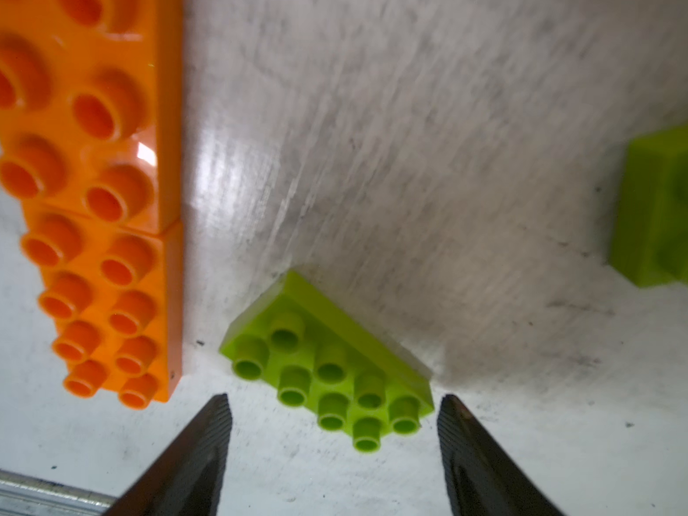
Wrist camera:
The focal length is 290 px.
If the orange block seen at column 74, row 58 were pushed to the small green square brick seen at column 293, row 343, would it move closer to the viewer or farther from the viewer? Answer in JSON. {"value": "farther"}
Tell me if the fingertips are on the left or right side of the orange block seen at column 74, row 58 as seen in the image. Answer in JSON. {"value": "right"}
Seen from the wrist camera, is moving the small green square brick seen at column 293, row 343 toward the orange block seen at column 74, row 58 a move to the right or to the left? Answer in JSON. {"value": "left"}
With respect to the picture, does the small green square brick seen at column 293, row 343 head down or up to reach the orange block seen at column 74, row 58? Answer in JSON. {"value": "up"}
